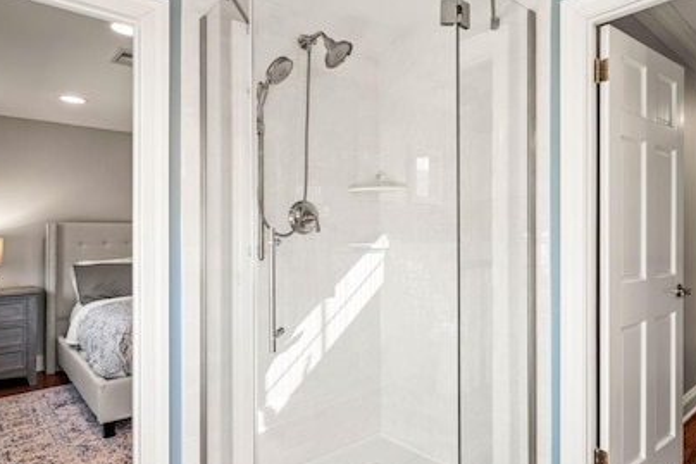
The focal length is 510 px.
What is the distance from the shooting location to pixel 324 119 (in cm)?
205

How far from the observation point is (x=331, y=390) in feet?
7.23

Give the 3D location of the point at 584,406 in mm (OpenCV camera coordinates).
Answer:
(948, 693, 1958)

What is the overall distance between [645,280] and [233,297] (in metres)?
1.79

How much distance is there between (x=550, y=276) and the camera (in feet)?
6.78

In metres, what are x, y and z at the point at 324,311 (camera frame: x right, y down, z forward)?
(-0.09, 0.33, 2.14)

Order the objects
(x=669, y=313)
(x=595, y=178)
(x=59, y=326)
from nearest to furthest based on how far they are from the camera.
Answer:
1. (x=595, y=178)
2. (x=669, y=313)
3. (x=59, y=326)

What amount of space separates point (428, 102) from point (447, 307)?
2.72 feet

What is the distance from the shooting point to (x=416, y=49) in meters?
2.00

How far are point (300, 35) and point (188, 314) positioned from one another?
1.23 meters

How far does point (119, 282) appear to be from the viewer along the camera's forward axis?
468 centimetres

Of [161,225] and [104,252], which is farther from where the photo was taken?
[104,252]

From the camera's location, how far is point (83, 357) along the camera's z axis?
3758 mm

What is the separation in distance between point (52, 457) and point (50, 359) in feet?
6.86

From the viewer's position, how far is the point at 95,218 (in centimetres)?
525

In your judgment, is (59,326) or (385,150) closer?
(385,150)

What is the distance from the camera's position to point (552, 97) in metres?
2.05

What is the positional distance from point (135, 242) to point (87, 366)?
6.05 ft

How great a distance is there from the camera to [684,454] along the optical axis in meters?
2.67

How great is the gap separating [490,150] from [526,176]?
8.3 inches

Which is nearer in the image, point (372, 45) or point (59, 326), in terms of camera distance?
point (372, 45)

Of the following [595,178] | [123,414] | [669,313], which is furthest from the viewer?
[123,414]

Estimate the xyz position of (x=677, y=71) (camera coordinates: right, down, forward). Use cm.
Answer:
(167, -81, 241)
